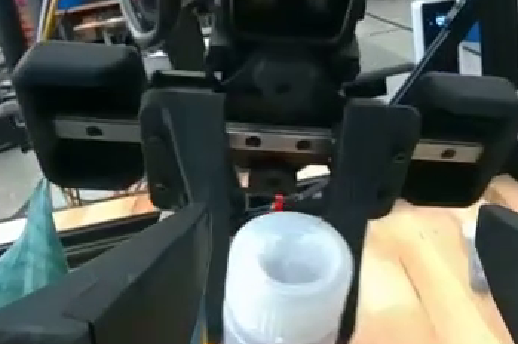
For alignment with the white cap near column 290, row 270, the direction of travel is left.
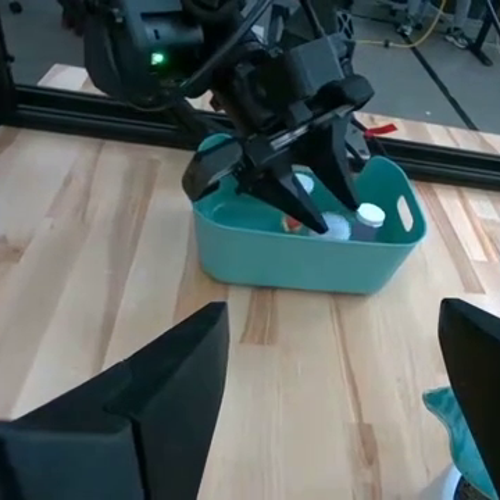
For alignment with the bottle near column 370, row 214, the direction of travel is right.
